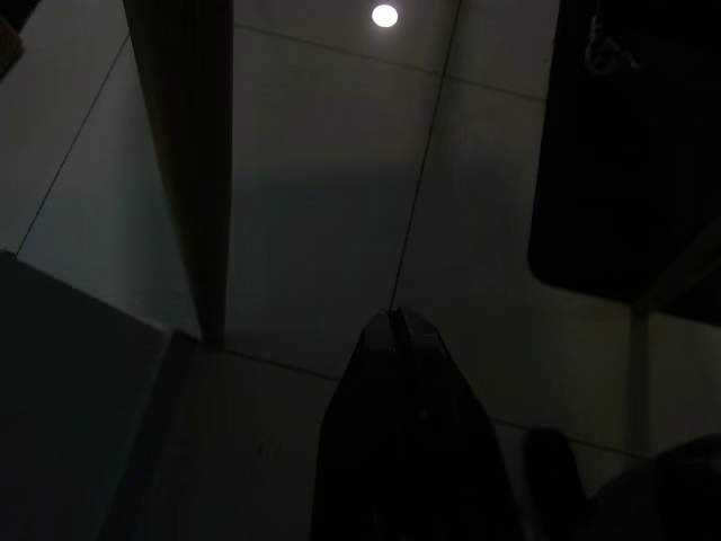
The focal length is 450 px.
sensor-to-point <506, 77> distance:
83 cm.
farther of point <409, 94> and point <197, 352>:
Point <409, 94>.
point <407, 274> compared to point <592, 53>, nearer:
Point <407, 274>.
